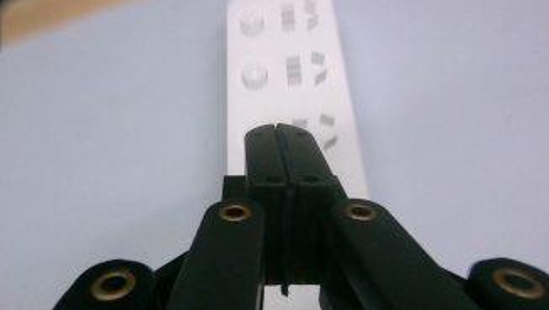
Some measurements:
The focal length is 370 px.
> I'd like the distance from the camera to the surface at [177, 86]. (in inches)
10.3 inches
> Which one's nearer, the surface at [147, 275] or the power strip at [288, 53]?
the surface at [147, 275]
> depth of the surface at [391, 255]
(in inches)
2.6 inches
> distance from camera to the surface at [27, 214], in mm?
222 millimetres
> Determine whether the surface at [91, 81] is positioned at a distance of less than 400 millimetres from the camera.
yes
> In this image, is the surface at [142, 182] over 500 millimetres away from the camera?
no
